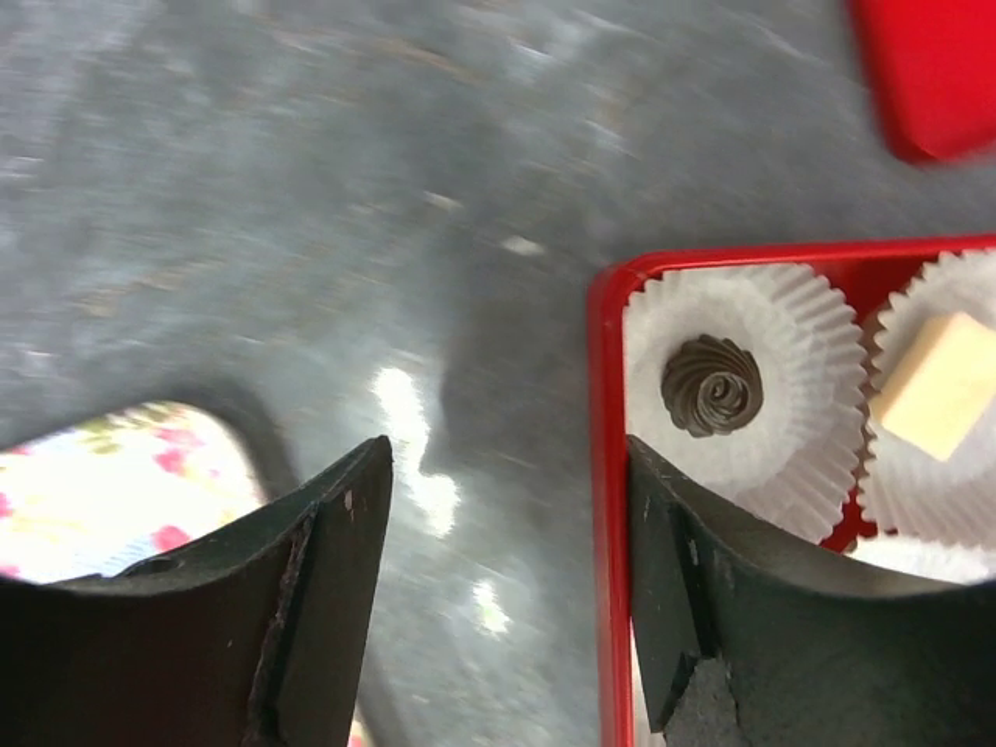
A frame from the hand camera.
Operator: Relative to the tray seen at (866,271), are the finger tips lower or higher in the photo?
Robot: lower
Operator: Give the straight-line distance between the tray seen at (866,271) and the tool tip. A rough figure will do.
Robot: approx. 0.11m
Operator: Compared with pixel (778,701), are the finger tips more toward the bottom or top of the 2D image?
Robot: top
